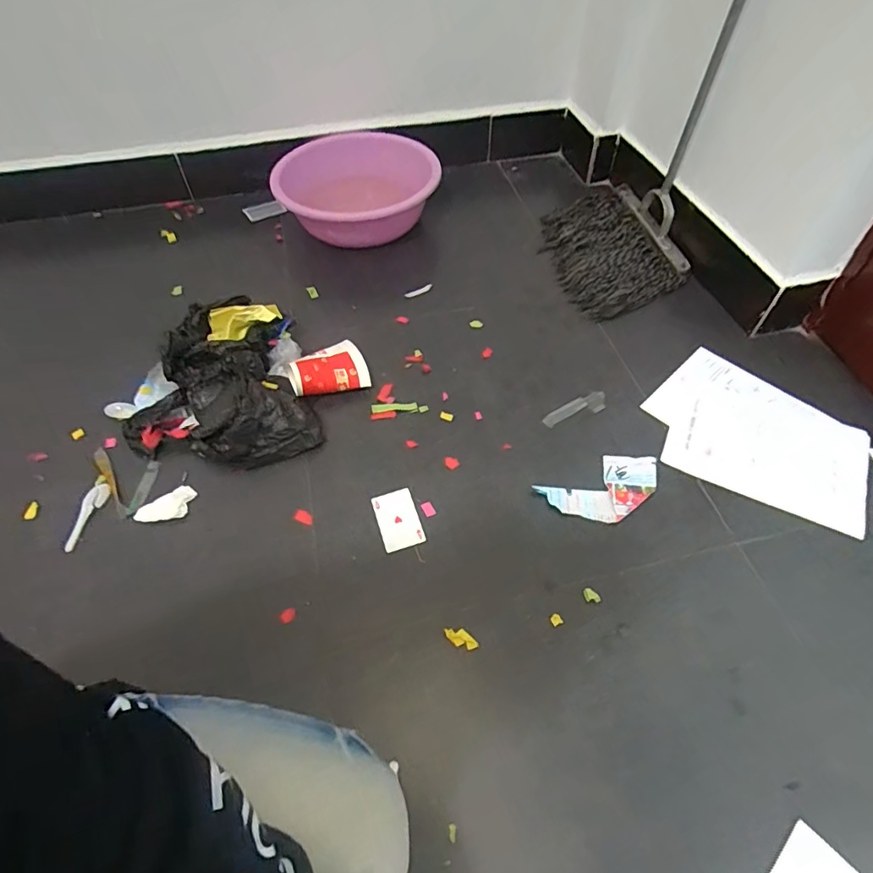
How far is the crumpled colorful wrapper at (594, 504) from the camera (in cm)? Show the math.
Opposite edges: (549, 505), (656, 459)
Actual span across the line of sight ≈ 17.7 cm
Apparent span = √((656 - 549)² + (505 - 459)²) = 116 px
Focal length ≈ 520 px
Depth = focal length × actual span / apparent span = 520 × 17.7 / 116 = 79.3 cm
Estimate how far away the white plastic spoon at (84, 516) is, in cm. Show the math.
Opposite edges: (107, 483), (63, 547)
Actual span across the line of sight ≈ 11.7 cm
Apparent span = √((107 - 63)² + (547 - 483)²) = 78 px
Depth = focal length × actual span / apparent span = 520 × 11.7 / 78 = 78.0 cm
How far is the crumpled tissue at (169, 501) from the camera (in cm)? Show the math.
Opposite edges: (137, 522), (196, 491)
Actual span across the line of sight ≈ 10.1 cm
Apparent span = √((196 - 137)² + (522 - 491)²) = 67 px
Depth = focal length × actual span / apparent span = 520 × 10.1 / 67 = 78.4 cm
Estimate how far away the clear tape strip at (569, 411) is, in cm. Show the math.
Opposite edges: (542, 419), (605, 399)
Actual span across the line of sight ≈ 11.2 cm
Apparent span = √((605 - 542)² + (419 - 399)²) = 66 px
Depth = focal length × actual span / apparent span = 520 × 11.2 / 66 = 88.2 cm
